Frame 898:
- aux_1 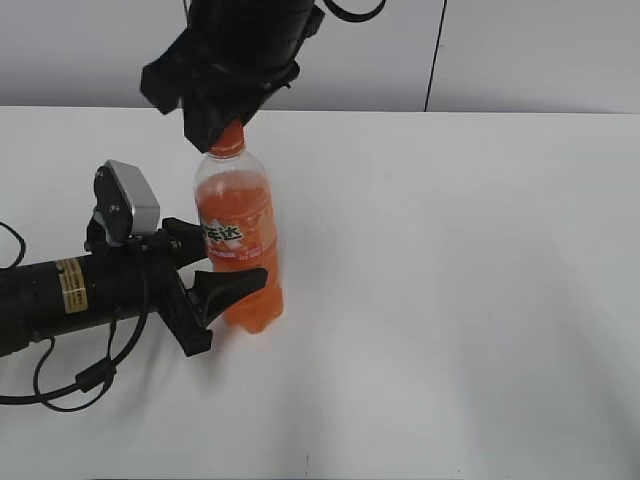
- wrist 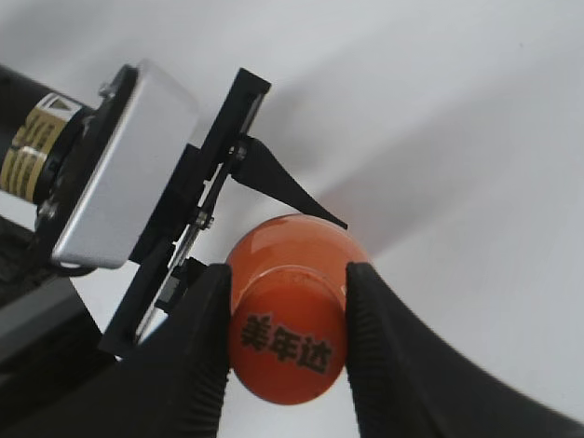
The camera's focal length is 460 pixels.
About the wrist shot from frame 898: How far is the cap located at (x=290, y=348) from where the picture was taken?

Roughly 11.1cm

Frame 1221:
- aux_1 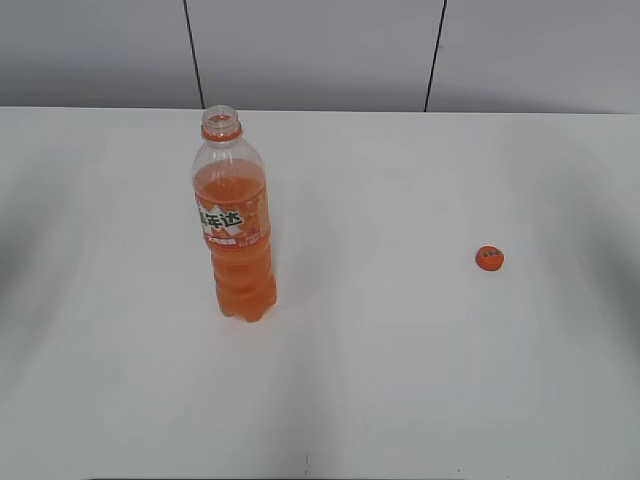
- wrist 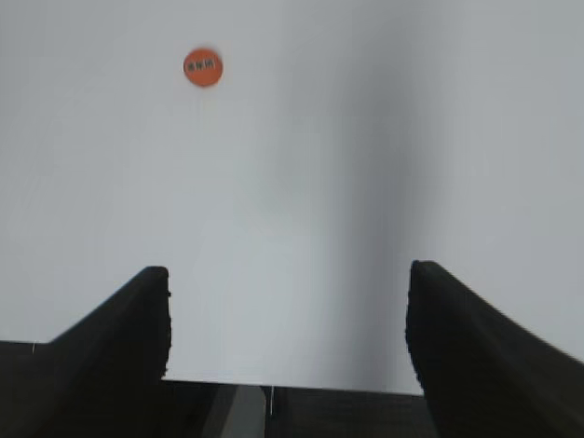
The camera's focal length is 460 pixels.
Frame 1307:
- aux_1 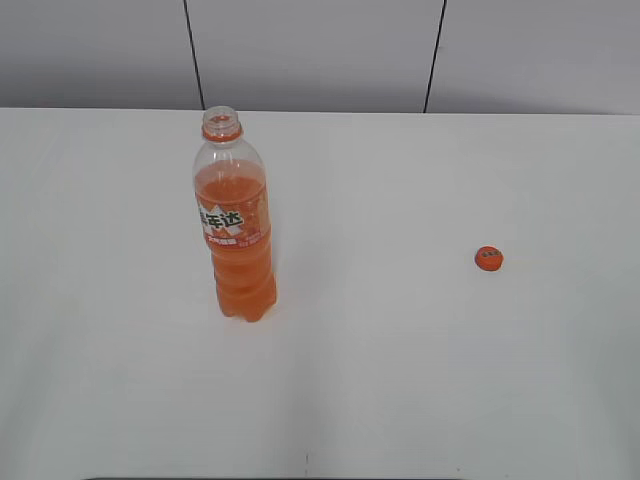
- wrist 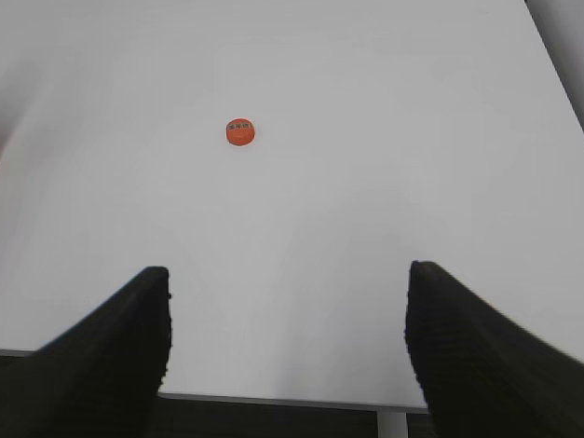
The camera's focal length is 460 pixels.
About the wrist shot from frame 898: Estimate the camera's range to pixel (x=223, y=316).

Roughly 10.8cm

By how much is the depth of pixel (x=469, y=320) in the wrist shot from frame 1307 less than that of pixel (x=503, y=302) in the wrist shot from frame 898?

26.1cm

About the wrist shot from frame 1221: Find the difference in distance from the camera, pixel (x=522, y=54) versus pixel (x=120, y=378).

Roughly 28.5cm

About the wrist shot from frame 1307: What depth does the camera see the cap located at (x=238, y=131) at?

Roughly 47.6cm

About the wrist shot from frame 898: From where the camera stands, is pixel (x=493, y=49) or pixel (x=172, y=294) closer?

Pixel (x=172, y=294)

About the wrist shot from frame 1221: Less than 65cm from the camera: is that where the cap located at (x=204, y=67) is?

Yes

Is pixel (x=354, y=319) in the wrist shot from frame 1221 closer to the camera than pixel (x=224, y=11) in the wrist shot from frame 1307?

Yes

